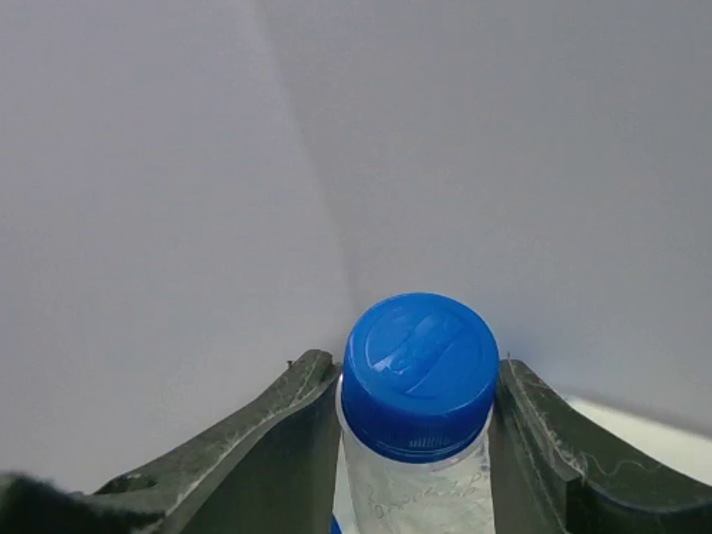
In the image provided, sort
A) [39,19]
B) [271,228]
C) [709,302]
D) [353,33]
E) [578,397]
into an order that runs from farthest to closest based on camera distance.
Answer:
[271,228] > [578,397] > [353,33] > [39,19] > [709,302]

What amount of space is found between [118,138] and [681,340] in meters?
0.693

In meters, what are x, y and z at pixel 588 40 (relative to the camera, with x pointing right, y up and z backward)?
(0.223, 0.218, -0.583)

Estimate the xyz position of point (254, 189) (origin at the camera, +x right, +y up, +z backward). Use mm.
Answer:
(-141, 109, -911)

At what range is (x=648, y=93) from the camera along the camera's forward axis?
0.568 meters

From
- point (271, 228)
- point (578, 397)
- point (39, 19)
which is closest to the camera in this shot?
point (39, 19)

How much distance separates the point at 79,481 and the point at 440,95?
63.7cm

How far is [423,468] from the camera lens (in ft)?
0.381

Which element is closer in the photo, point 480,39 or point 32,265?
point 480,39

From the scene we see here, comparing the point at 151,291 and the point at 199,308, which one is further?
the point at 199,308

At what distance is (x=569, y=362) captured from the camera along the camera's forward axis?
80.8 cm

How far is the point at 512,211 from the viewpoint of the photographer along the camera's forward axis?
74.6 centimetres

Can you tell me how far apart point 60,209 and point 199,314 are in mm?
226

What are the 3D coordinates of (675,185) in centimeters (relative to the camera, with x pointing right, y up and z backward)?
(32.0, 8.2, -59.3)

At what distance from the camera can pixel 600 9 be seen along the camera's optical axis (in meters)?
0.560

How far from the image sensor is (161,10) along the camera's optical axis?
0.778 metres

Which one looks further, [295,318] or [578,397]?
[295,318]

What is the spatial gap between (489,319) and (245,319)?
35.5 cm

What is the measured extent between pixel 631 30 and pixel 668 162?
0.430 feet

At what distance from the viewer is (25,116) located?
0.690 m

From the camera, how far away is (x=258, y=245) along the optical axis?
930 mm

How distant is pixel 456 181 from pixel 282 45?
12.01 inches

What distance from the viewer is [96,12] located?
728 millimetres
